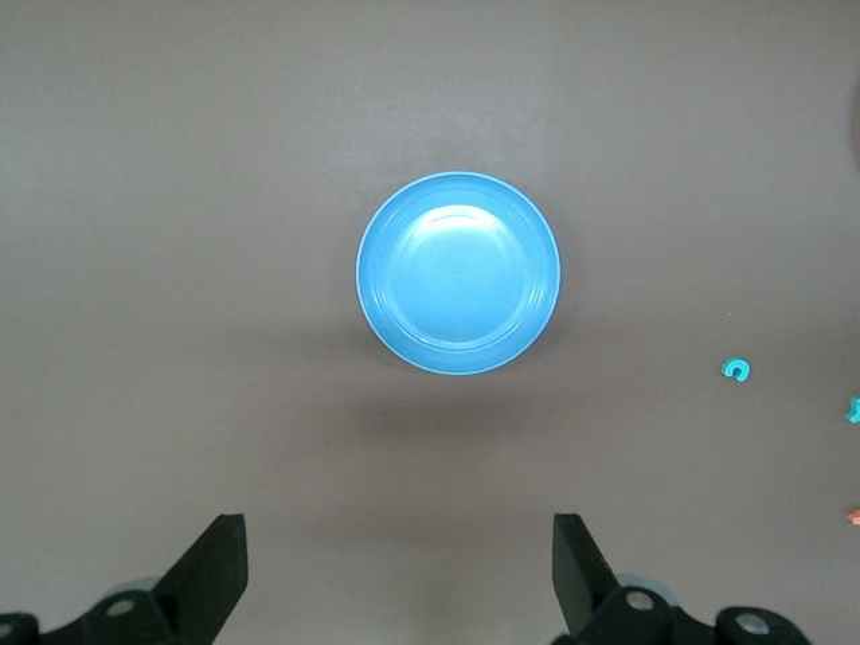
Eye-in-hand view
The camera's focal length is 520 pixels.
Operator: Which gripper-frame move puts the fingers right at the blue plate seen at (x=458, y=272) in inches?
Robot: Right: 1.4 inches, up: 3.4 inches, forward: 14.6 inches
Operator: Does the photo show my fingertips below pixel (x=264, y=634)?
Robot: No
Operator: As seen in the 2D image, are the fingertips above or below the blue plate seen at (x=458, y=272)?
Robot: Below
